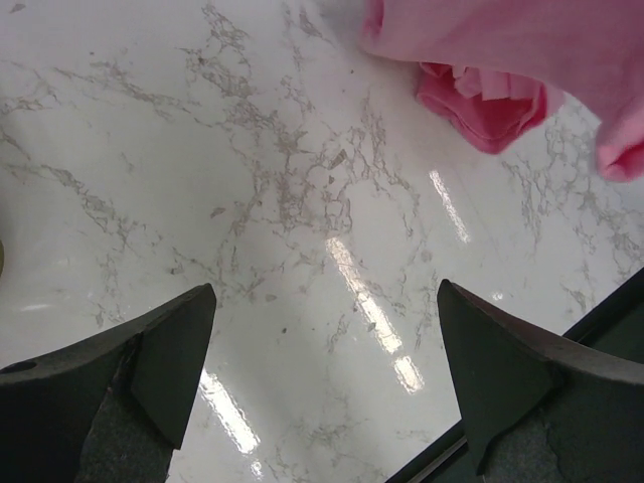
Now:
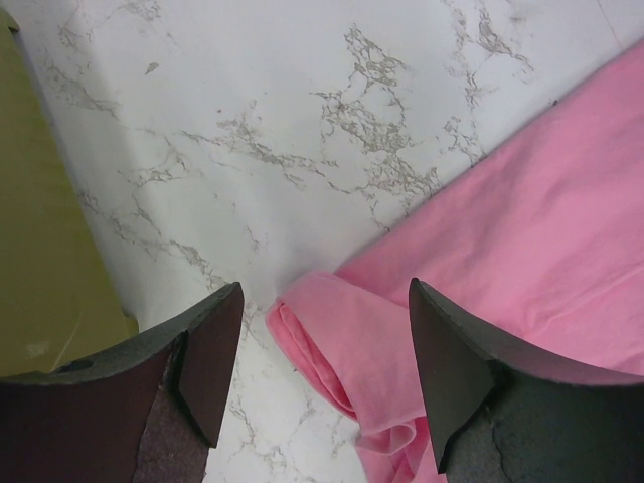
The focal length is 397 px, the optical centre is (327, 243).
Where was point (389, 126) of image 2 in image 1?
[240, 78]
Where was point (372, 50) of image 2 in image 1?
[224, 22]
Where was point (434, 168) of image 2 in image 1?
[275, 111]
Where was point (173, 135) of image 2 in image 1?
[43, 69]
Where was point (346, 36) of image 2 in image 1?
[203, 9]
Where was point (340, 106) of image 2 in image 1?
[201, 60]
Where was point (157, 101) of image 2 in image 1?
[24, 37]
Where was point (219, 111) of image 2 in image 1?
[92, 53]
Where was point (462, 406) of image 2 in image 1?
on the gripper
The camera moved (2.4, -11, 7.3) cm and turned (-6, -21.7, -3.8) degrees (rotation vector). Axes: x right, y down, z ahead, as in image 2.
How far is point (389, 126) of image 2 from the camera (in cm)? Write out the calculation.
Match in image 1: (240, 78)
Lens distortion: small
Without the rotation = (240, 78) rotated by (6, 21.7, 3.8) degrees = (405, 27)
Disparity in y = 27 - 126 = -99 px
Pixels from centre = 27 - 243 = -216 px
Depth = (focal length * move down - pixels from centre * move ahead) / disparity = (397 * (-11) - (-216) * 7.3) / (-99) = (-4367 - (-1576.8)) / (-99) = -2790.2 / (-99) = 28.2 cm
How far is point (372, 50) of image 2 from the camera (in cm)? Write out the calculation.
Match in image 1: (224, 22)
Lens distortion: small
Without the rotation = (224, 22) rotated by (6, 21.7, 3.8) degrees = (392, -33)
Disparity in y = -33 - 50 = -83 px
Pixels from centre = -33 - 243 = -276 px
Depth = (focal length * move down - pixels from centre * move ahead) / disparity = (397 * (-11) - (-276) * 7.3) / (-83) = (-4367 - (-2014.8)) / (-83) = -2352.2 / (-83) = 28.3 cm
